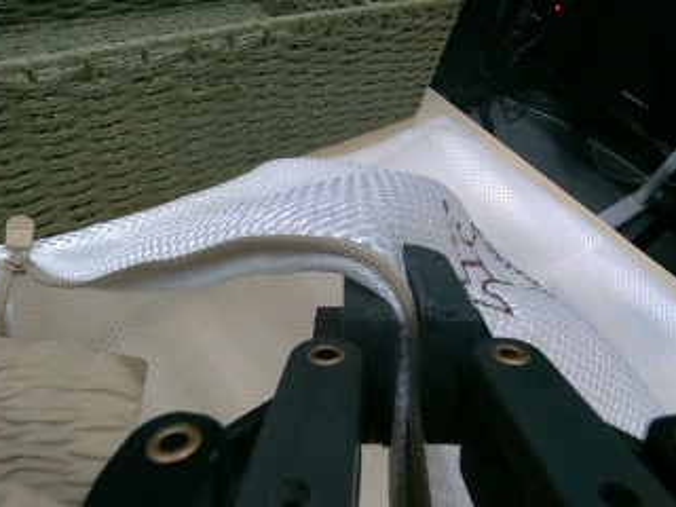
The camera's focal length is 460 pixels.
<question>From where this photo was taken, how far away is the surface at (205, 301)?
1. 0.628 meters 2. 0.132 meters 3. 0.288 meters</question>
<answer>3. 0.288 meters</answer>
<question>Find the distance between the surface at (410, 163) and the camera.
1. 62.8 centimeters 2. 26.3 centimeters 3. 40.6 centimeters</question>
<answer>3. 40.6 centimeters</answer>
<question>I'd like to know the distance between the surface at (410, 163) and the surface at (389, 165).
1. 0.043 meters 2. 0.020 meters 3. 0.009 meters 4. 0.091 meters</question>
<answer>2. 0.020 meters</answer>
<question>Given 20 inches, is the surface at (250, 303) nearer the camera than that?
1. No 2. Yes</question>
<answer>2. Yes</answer>
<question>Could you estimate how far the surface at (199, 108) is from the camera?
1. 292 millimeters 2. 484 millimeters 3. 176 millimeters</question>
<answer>1. 292 millimeters</answer>
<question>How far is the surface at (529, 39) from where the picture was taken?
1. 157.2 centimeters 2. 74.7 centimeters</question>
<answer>1. 157.2 centimeters</answer>
